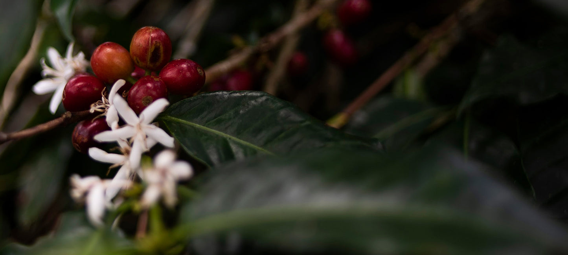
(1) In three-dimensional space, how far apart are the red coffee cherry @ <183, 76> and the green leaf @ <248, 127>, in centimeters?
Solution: approx. 3 centimeters
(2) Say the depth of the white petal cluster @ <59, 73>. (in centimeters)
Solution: approx. 16 centimeters
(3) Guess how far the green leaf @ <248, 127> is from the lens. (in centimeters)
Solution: approx. 12 centimeters
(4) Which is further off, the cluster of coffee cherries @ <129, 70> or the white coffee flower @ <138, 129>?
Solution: the cluster of coffee cherries
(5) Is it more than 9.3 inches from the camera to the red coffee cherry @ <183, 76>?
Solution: nope
